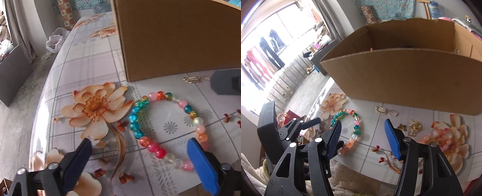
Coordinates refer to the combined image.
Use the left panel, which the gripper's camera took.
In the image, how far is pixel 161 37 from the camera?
0.119 metres

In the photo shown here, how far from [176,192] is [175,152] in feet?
0.128

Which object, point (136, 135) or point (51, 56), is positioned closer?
point (136, 135)

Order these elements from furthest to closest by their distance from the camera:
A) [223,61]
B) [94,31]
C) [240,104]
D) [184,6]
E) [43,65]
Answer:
[43,65]
[94,31]
[223,61]
[240,104]
[184,6]

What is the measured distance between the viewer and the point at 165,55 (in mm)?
137

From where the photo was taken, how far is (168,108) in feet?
0.448

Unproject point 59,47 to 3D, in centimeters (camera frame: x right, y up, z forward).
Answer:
(-78.1, 63.9, 137.8)

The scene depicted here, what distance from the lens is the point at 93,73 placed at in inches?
7.87

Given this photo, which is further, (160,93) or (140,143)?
(160,93)

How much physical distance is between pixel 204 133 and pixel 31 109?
1.127 meters

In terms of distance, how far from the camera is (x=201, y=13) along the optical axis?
0.303ft

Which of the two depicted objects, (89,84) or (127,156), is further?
(89,84)

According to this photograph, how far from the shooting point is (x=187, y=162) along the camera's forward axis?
95mm

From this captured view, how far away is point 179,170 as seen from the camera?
0.092 metres

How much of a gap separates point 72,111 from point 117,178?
96 mm

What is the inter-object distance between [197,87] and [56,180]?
0.597 feet

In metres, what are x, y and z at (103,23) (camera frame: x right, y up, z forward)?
(-0.070, 0.266, 0.400)

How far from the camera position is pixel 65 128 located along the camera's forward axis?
0.451ft

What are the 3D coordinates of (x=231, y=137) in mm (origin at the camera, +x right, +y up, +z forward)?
(121, -43, 96)

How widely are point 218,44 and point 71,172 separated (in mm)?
213

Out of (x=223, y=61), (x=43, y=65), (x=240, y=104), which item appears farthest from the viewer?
(x=43, y=65)

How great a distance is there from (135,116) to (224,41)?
16.1cm

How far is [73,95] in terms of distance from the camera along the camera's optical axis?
0.172 meters
